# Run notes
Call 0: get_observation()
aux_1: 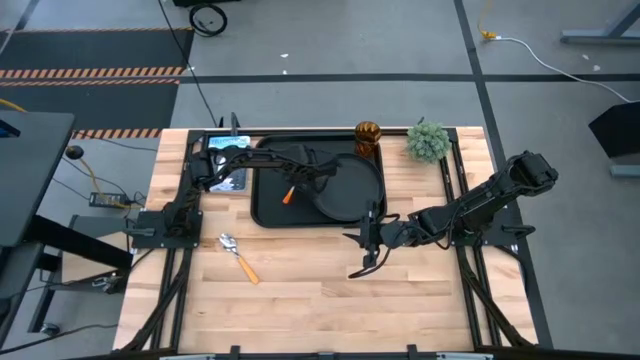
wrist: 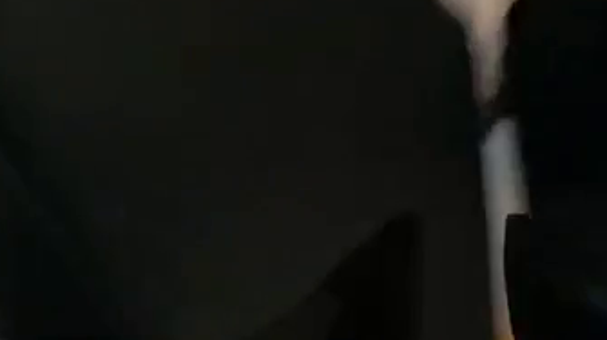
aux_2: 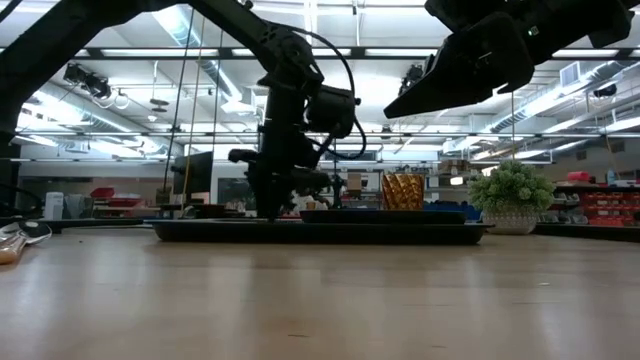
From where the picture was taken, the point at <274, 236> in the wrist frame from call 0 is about 15.4 centimeters away.
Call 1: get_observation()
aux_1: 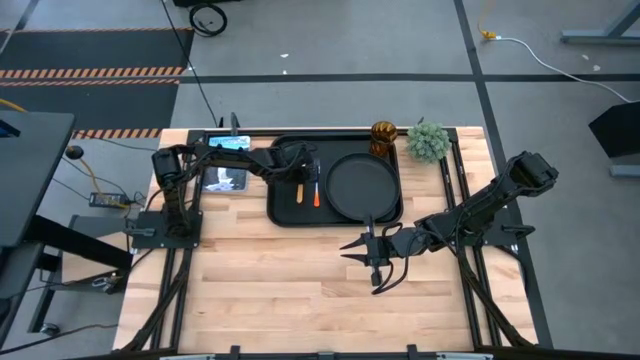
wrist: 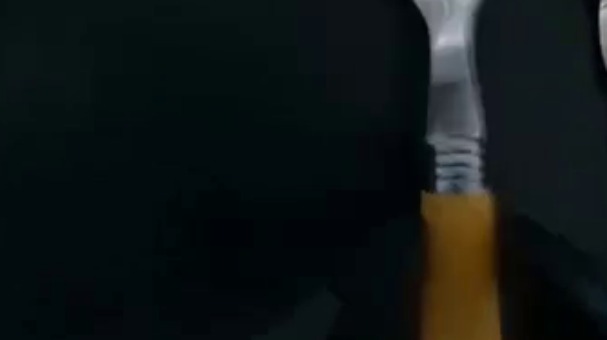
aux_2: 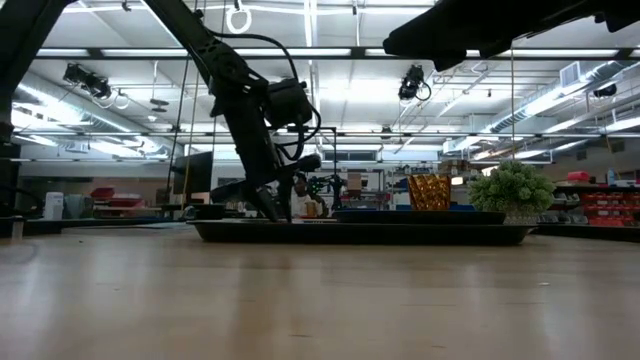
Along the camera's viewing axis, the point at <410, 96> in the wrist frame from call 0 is 12.8 centimeters out.
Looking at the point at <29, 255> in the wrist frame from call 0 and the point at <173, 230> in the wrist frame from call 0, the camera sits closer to the point at <173, 230> in the wrist frame from call 0.
